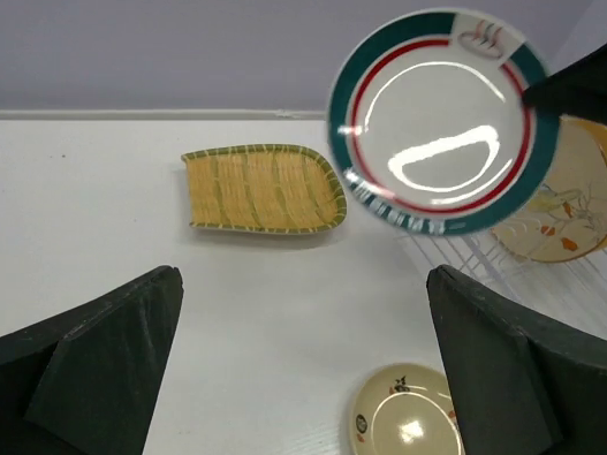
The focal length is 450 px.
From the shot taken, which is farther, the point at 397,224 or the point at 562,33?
the point at 562,33

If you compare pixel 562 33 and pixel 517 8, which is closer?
pixel 517 8

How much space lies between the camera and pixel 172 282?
0.473ft

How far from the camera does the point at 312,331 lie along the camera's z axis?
51.0 centimetres

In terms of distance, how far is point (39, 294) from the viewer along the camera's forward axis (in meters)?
0.47

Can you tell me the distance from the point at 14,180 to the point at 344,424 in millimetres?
475

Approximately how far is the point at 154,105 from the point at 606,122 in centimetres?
60.6

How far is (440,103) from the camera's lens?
0.41m

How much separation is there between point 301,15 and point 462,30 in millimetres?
341

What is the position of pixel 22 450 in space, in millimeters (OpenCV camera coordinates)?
(-45, 36, 74)

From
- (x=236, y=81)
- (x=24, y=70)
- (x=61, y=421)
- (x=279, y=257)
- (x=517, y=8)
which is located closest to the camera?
(x=61, y=421)

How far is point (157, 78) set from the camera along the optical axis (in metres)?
0.68

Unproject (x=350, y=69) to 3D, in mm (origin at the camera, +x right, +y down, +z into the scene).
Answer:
(42, -141, 399)

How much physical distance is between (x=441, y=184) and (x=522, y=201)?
6.9cm

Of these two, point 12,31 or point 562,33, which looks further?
point 562,33

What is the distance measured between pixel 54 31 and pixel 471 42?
51.3 cm

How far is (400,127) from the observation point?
0.41 metres

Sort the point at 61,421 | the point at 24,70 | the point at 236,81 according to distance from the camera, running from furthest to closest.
the point at 236,81, the point at 24,70, the point at 61,421

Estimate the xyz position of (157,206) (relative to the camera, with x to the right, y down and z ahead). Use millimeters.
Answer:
(-184, -26, 575)

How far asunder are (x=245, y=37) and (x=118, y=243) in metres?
0.35

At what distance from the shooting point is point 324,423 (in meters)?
0.45

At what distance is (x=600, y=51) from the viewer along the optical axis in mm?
333

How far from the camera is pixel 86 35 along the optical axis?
59.8 centimetres
